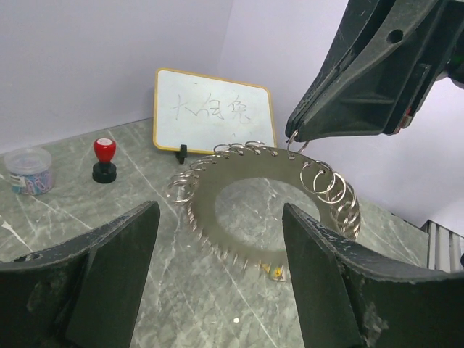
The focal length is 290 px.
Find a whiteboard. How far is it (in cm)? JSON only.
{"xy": [201, 112], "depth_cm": 66.7}
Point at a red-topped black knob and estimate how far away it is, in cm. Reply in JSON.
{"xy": [104, 174], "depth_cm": 49.9}
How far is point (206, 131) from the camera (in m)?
0.65
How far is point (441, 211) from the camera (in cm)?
66.9
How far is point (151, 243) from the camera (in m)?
0.14
